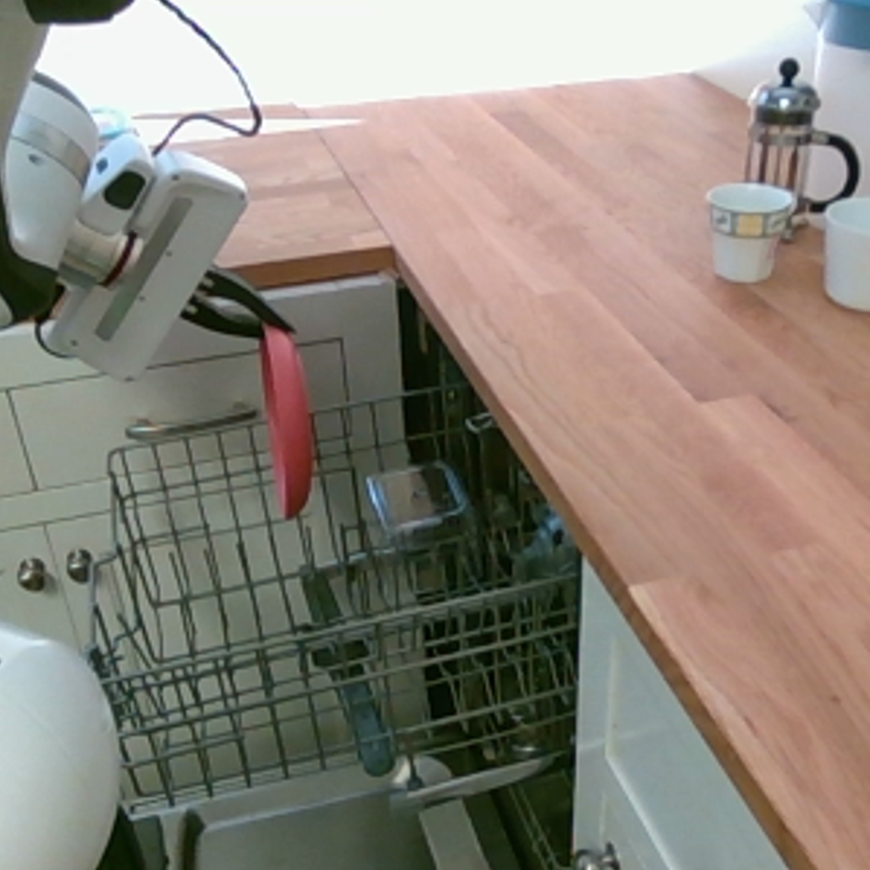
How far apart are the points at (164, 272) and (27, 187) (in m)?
0.19
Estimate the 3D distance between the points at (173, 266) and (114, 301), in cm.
5.6
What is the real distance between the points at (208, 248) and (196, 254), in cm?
1.1
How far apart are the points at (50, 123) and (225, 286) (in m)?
0.23
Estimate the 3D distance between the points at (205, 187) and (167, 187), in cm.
3.0
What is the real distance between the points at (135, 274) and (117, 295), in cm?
2.3
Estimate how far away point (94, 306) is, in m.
0.92
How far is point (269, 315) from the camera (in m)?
1.00
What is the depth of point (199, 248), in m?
0.93
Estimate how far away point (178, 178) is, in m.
0.89
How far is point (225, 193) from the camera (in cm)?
91.1
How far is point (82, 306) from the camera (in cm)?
92.1
